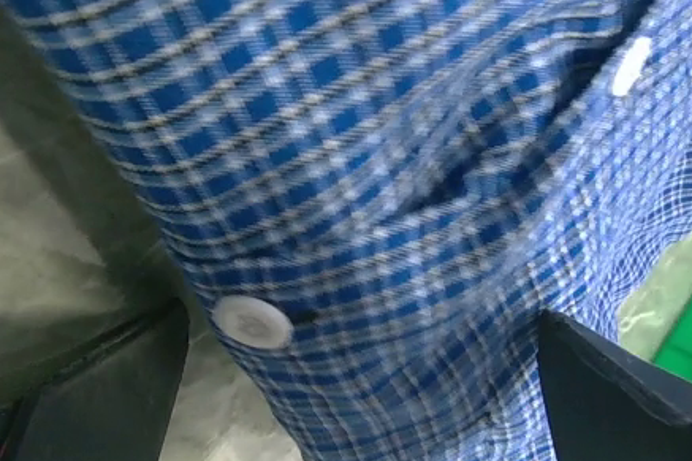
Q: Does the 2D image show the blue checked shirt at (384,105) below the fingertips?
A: No.
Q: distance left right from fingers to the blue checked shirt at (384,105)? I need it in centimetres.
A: Should be 0.6 cm right.
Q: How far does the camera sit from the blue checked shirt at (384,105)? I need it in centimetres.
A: It's roughly 9.6 cm from the lens.
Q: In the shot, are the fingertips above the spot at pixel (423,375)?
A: Yes.
